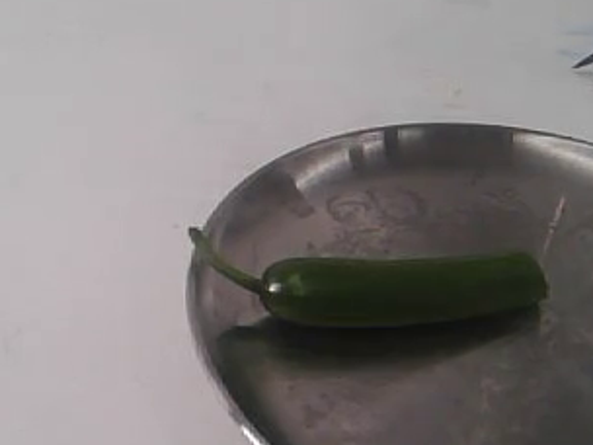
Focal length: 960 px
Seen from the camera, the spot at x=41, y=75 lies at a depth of 0.519m.
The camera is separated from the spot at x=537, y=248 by 0.421m.
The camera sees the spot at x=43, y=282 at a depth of 0.372m.
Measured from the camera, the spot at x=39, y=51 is 0.542m away.
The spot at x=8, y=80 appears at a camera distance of 0.509m.
